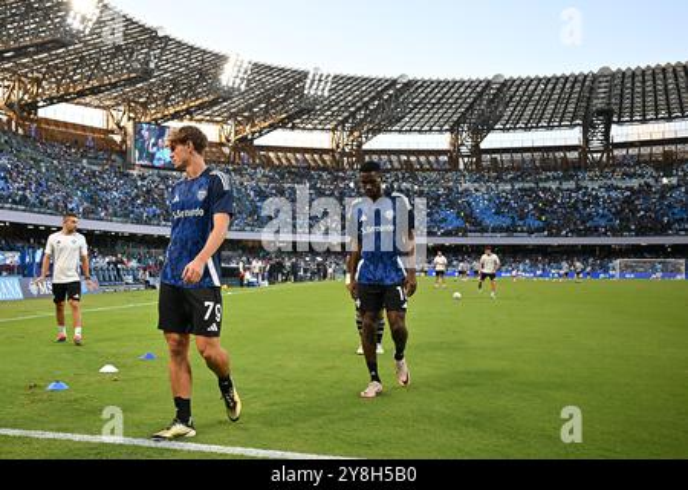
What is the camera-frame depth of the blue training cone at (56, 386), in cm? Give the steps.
Edge pixels: (46, 387), (68, 387)
Actual span across the view ≈ 24.0 cm
Apparent span = 68 - 46 = 22 px
Focal length ≈ 650 px
Distance = focal length * actual span / apparent span = 650 * 24.0 / 22 = 709.1 cm
